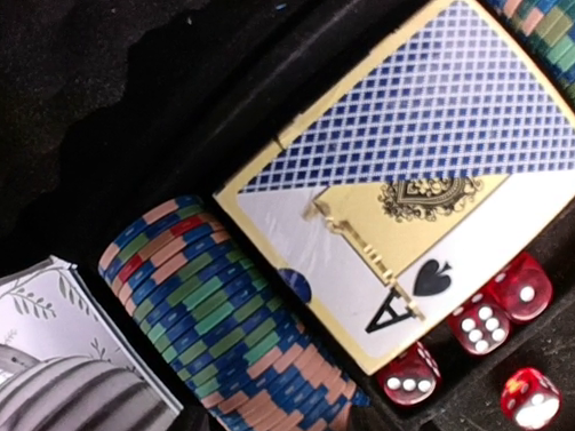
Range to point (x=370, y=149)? 95 mm
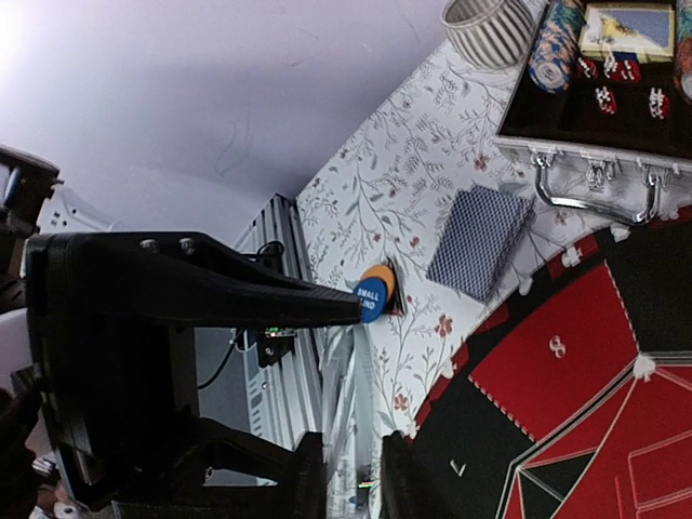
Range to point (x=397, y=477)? 70 mm
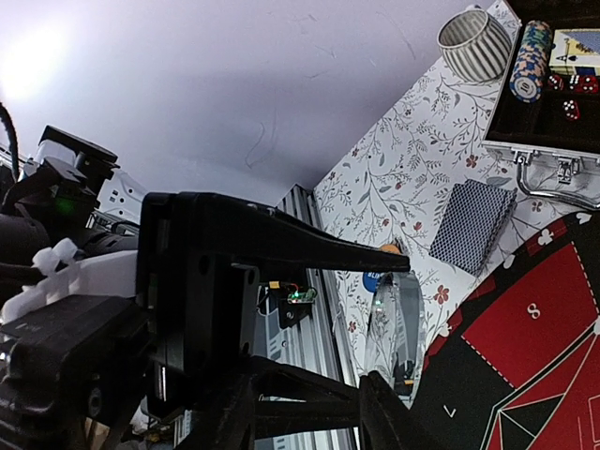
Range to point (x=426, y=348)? 291 mm
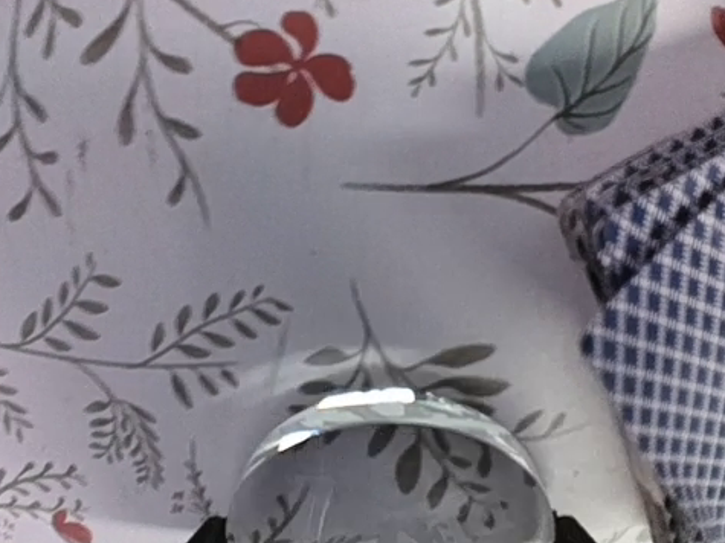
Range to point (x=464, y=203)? 81 mm
